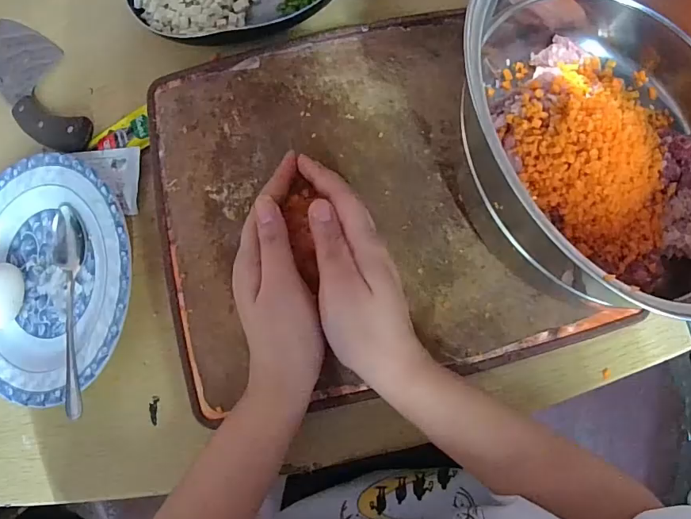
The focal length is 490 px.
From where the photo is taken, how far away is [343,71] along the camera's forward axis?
382 mm

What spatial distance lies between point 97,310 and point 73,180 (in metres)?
0.12

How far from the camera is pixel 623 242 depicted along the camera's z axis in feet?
1.03

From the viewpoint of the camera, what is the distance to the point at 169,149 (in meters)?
0.38

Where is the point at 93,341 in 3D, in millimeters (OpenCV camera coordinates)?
(-207, 67, 357)

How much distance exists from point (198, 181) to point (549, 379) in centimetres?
31.9

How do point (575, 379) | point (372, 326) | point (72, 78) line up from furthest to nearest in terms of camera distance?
point (72, 78) → point (575, 379) → point (372, 326)

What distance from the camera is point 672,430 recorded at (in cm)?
124.1

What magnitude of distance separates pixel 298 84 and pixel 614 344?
33.3 cm

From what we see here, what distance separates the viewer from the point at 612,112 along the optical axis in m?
0.29

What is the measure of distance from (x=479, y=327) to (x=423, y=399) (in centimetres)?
9.5

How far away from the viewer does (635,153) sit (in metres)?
0.29

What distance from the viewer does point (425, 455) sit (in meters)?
0.37

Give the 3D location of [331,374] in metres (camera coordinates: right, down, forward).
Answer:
(-0.010, 0.084, 0.350)

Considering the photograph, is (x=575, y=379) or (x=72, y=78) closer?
(x=575, y=379)

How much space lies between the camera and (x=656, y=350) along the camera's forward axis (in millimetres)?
341

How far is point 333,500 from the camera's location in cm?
35.6

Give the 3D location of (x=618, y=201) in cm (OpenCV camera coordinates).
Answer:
(19.0, -4.1, 30.1)

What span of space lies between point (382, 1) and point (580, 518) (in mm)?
448

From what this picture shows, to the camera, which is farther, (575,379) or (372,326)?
(575,379)

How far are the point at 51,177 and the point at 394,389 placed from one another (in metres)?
0.34

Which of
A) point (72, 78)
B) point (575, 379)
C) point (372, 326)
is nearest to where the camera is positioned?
point (372, 326)
